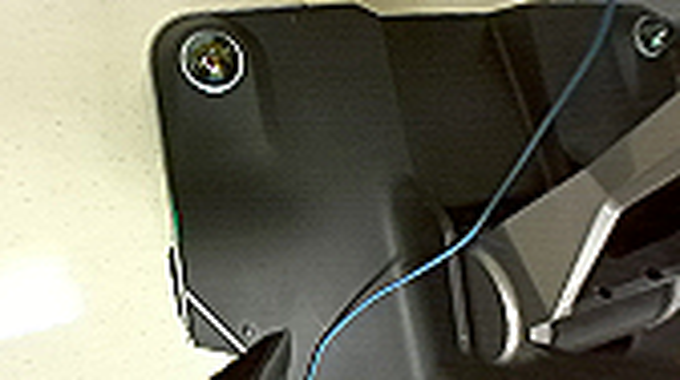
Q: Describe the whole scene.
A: A large black piece of equipment with round, shiny fittings near its upper corners sits against a pale, speckled surface. A thin blue line curves across the front of it, and metallic and dark parts show at the lower right. A bright patch of light reflects off the pale surface on the left.
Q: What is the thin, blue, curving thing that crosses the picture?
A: A cable or cord
Q: the depth at the pale speckled floor seen at (x=82, y=204)?
A: 547 mm
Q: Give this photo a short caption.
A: Black equipment on a pale speckled surface
